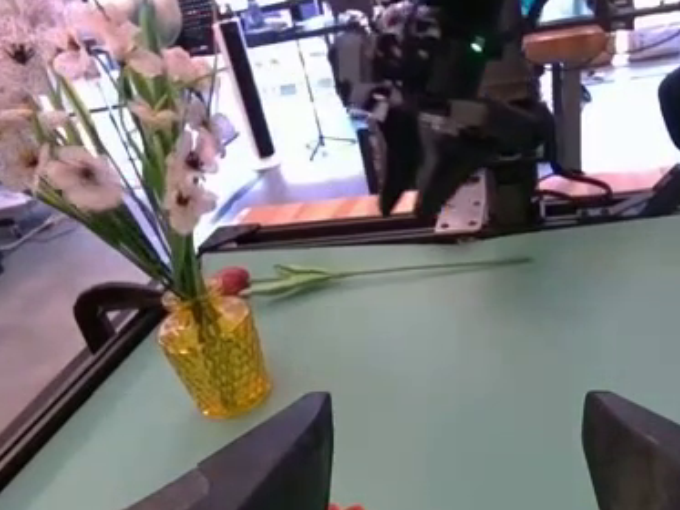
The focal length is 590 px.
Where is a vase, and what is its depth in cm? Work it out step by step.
Position in the image: (208, 337)
Edges: (199, 302), (229, 418)
Apparent span = √((229 − 199)² + (418 − 302)²) = 120 px
True span ≈ 9.5 cm
Depth = focal length × true span / apparent span = 590 × 9.5 / 120 = 46.7 cm
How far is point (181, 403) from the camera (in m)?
0.491
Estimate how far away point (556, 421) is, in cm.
39.5
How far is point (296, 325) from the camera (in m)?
0.564
